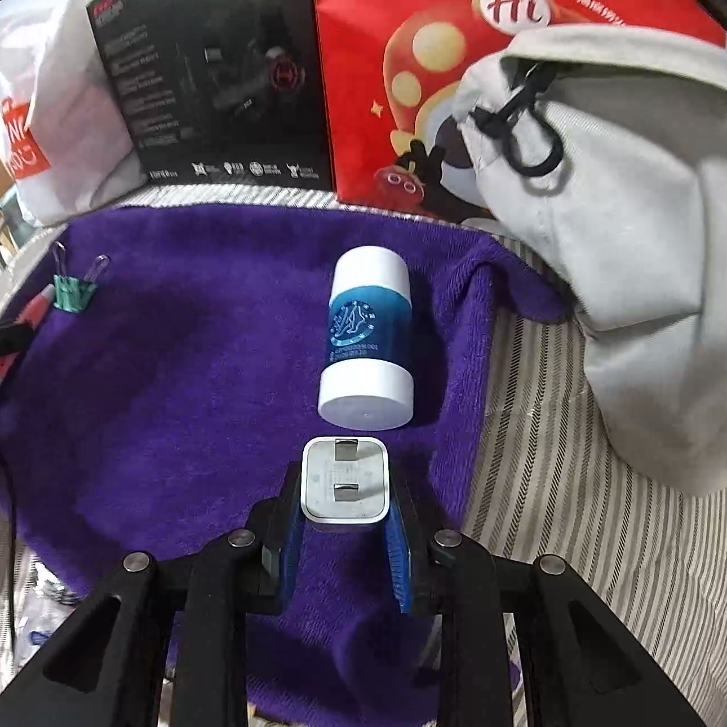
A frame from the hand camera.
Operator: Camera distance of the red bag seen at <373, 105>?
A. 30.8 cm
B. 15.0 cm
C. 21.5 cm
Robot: B
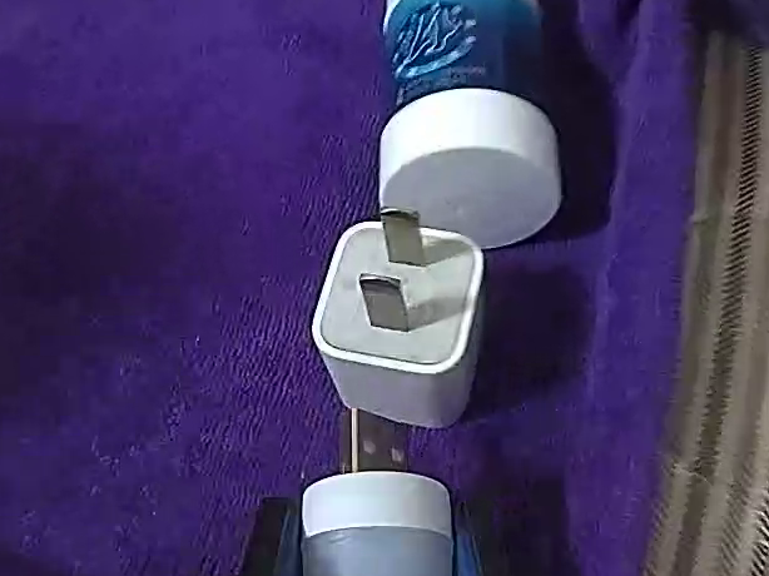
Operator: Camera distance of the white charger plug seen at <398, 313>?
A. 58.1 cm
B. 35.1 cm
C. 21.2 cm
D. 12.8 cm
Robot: D
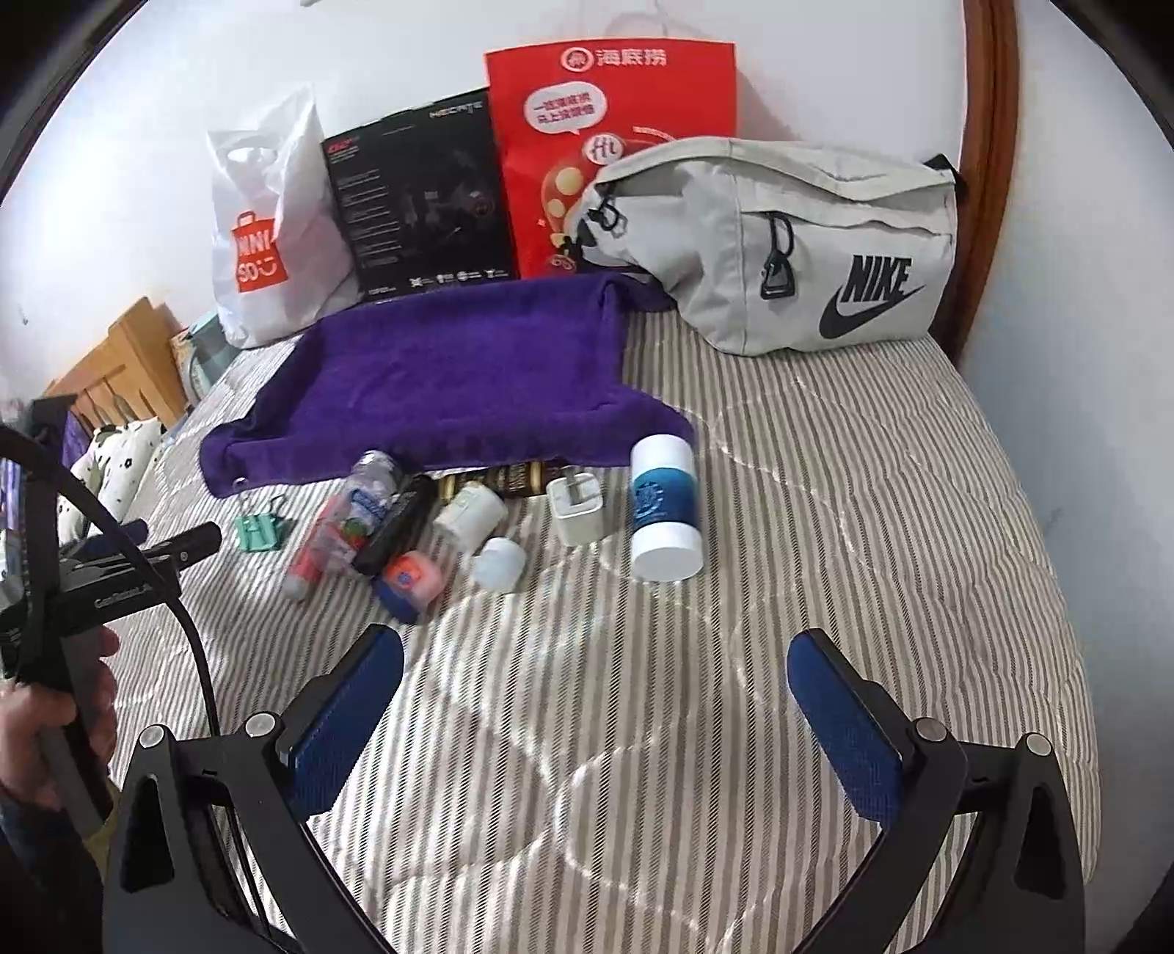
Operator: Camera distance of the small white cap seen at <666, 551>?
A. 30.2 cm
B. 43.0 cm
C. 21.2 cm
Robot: C
